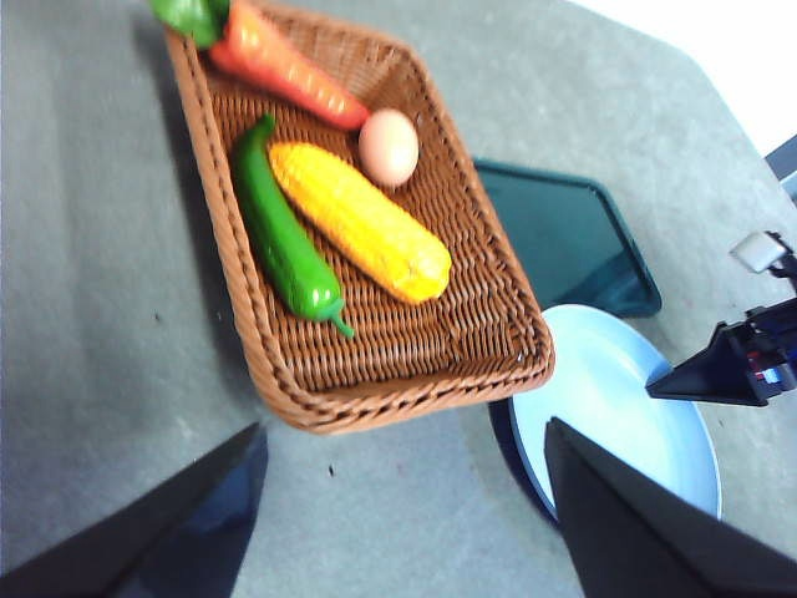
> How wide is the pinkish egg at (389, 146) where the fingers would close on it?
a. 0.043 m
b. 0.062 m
a
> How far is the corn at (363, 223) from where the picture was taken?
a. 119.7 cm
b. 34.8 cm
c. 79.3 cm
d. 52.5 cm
b
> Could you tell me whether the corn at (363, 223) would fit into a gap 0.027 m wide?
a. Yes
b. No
b
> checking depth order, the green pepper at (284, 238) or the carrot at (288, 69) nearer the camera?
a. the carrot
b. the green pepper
b
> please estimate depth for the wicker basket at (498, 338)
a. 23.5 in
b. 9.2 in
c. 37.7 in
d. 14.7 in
d
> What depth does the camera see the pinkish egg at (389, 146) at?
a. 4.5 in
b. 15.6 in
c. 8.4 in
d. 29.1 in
b
